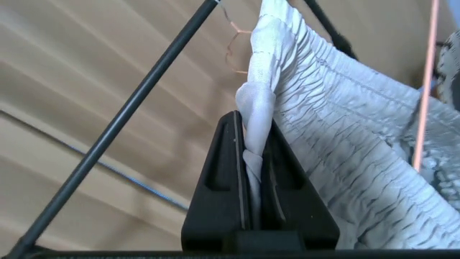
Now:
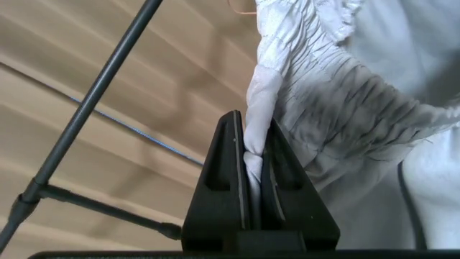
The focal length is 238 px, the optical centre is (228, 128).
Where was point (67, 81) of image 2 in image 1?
[66, 130]
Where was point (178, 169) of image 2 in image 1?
[172, 219]
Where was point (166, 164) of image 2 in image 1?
[159, 214]
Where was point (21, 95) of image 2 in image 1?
[17, 143]
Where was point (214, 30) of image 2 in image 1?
[214, 83]
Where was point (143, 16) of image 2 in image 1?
[153, 77]
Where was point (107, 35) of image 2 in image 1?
[109, 86]
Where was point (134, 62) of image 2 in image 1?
[135, 112]
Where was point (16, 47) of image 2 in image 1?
[20, 98]
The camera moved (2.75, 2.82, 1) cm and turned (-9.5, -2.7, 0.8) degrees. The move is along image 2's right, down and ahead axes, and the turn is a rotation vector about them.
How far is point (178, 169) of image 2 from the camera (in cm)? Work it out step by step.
Match in image 1: (172, 219)
Lens distortion: small
Without the rotation = (172, 219) rotated by (9.5, 2.7, -0.8) degrees = (187, 176)
Shift in x = 187 - 178 = 9 px, too small to triangulate
Depth by eye ≈ 80.5 cm
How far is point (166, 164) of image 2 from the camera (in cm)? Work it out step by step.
Match in image 1: (159, 214)
Lens distortion: small
Without the rotation = (159, 214) rotated by (9.5, 2.7, -0.8) degrees = (175, 172)
Shift in x = 175 - 166 = 9 px, too small to triangulate
Depth by eye ≈ 78.2 cm
